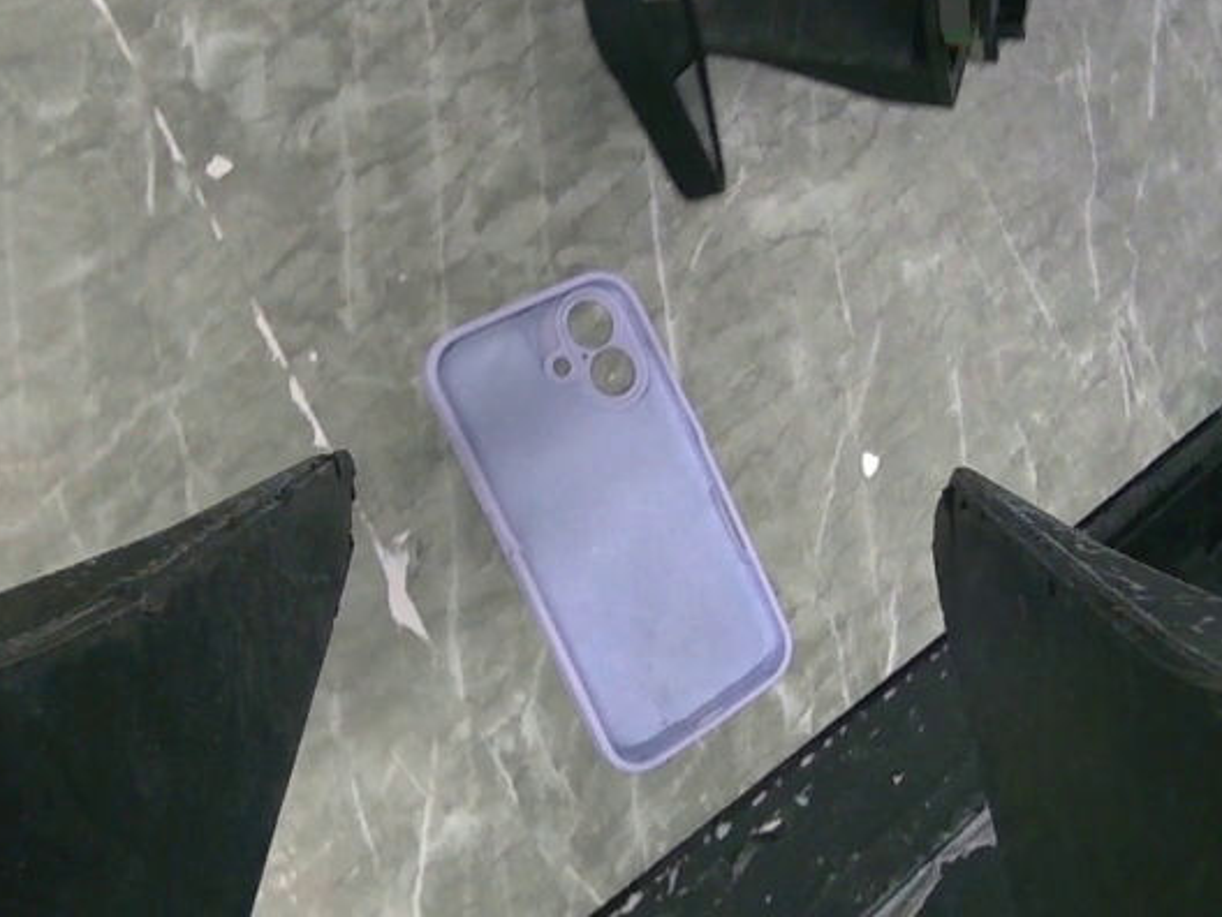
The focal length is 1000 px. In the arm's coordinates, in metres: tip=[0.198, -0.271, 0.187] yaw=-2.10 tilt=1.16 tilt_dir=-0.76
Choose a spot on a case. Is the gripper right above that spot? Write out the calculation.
Case: pixel (646, 478)
Going straight down, the gripper lands at: (394, 529)
Gap right in the picture ≈ 0.081 m
Gap up in the picture ≈ 0.020 m
Picture right, in the arm's axes = (cos(yaw), sin(yaw)) = (cos(-2.10), sin(-2.10)) = (-0.505, -0.863)
Picture up, in the arm's axes = (-sin(yaw), cos(yaw)) = (0.863, -0.505)
Move = gap right · picture right + gap up · picture up = 0.081 · (-0.505, -0.863) + 0.020 · (0.863, -0.505) = (-0.024, -0.080) m
New position = tip + move = (0.198, -0.271) + (-0.024, -0.080) = (0.174, -0.351) m
Length of the move = √((-0.024)² + (-0.080)²) = 0.084 m
Lined up (within 0.02 m)? 0.084 ≥ 0.02, so no
